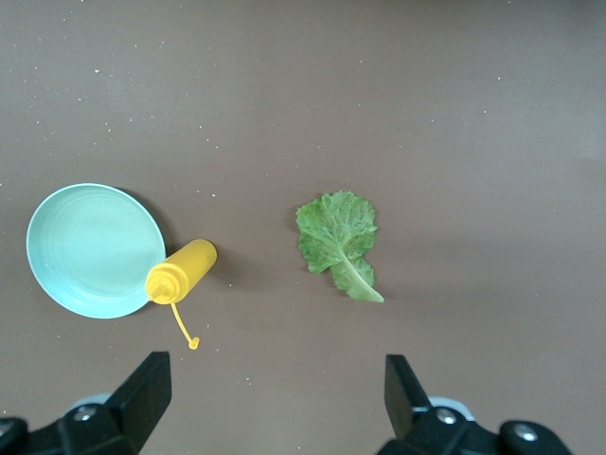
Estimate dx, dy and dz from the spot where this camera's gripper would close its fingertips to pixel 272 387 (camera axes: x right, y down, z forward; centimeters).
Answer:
(-4.2, 19.2, 41.9)

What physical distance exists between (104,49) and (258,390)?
0.543 m

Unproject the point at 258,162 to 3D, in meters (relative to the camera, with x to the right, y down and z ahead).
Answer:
(-0.065, -0.093, 0.514)

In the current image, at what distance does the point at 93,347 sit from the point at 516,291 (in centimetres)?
65.9

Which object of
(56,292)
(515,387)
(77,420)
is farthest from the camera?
(515,387)

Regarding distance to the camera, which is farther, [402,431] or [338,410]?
[338,410]

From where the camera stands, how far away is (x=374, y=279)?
21.44 inches

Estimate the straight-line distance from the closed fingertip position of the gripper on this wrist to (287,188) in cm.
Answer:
37.6

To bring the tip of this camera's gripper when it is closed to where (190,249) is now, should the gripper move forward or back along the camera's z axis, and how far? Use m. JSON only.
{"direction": "forward", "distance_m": 0.312}

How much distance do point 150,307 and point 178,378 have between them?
0.414 ft

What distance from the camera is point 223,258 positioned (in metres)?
0.542

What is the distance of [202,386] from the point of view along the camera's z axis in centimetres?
58.5

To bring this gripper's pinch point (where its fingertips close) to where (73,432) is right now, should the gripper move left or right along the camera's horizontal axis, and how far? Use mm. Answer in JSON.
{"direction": "left", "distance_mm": 51}

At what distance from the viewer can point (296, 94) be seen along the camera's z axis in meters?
0.496

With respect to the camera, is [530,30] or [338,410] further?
[338,410]

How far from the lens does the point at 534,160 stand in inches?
20.08

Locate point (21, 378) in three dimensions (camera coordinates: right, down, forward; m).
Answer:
(-0.458, 0.241, 0.586)

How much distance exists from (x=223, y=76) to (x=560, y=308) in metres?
0.596

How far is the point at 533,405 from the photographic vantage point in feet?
1.908

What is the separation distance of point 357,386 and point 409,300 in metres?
0.162

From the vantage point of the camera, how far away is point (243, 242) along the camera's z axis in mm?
536

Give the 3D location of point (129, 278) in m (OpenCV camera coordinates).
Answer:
(-0.263, 0.073, 0.544)

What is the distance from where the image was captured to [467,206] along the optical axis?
20.58 inches

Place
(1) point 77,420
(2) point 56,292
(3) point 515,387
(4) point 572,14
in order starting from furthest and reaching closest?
(3) point 515,387 > (2) point 56,292 > (4) point 572,14 > (1) point 77,420

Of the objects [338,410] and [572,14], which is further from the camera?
[338,410]

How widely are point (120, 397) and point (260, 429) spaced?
0.557 meters

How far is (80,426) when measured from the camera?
0.327 feet
